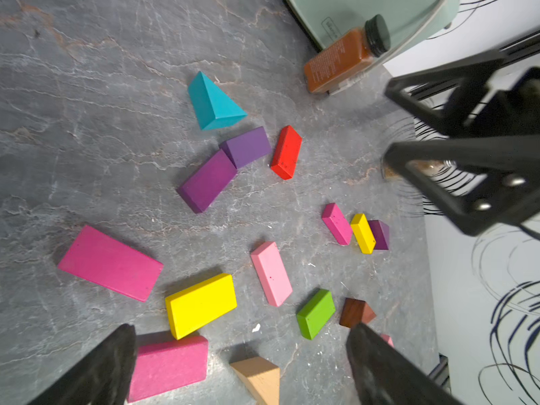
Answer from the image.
(1) to reach the yellow brick @ [207, 300] do the jaws go right?
Solution: no
(2) Would the yellow brick @ [207, 300] remain out ahead of the end effector after it moves 0.04 m forward?
Solution: yes
